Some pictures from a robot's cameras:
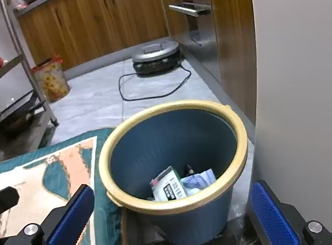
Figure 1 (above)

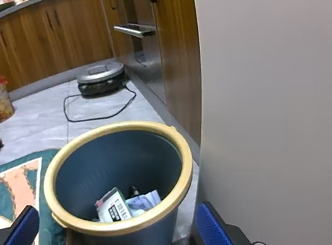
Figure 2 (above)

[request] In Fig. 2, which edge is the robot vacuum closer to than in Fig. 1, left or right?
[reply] left
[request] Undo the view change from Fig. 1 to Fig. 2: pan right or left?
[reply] left
